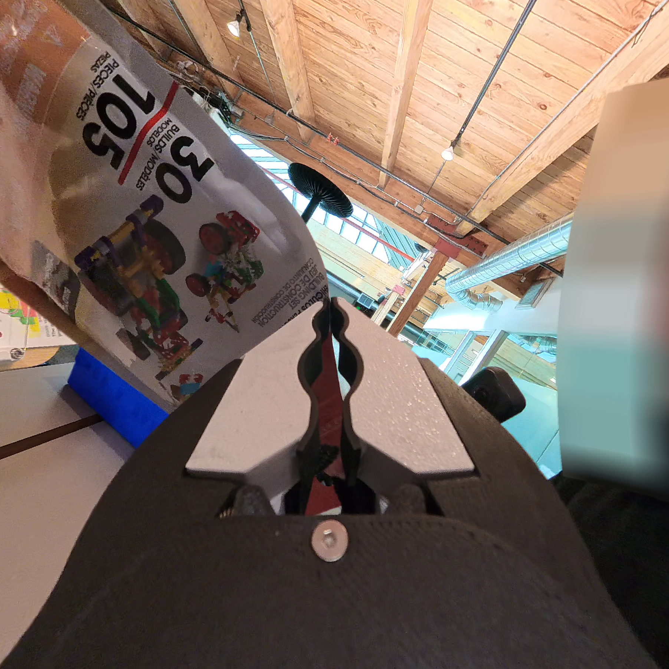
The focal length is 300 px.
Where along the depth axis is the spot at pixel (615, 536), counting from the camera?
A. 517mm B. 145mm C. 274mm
C. 274mm
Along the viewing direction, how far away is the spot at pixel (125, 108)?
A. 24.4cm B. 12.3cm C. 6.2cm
B. 12.3cm
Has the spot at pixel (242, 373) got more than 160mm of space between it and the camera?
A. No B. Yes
A. No
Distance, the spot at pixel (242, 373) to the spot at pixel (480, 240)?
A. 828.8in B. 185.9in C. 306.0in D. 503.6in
B. 185.9in
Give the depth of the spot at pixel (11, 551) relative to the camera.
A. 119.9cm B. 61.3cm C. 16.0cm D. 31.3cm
D. 31.3cm
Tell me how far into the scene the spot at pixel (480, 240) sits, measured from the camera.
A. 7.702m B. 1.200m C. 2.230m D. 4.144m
D. 4.144m
